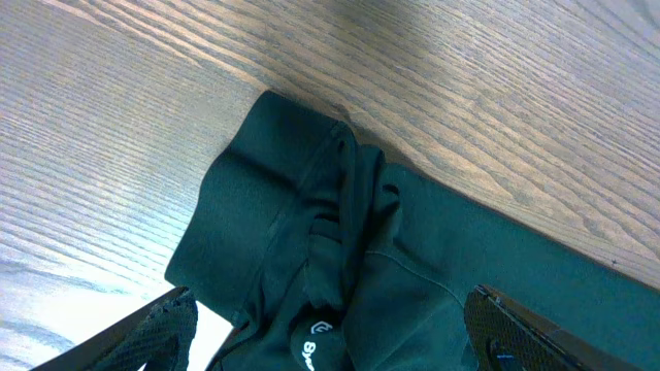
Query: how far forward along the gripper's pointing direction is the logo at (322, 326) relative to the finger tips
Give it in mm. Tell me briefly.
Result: 114mm along the approach axis.
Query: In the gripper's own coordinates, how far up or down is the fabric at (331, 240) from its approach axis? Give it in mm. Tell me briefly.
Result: It's 79mm down.
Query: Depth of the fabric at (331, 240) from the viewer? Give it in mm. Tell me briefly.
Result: The fabric at (331, 240) sits about 258mm away.
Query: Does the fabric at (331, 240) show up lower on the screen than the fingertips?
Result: No.
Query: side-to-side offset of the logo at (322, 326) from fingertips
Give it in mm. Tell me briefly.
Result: Should be 7mm left.
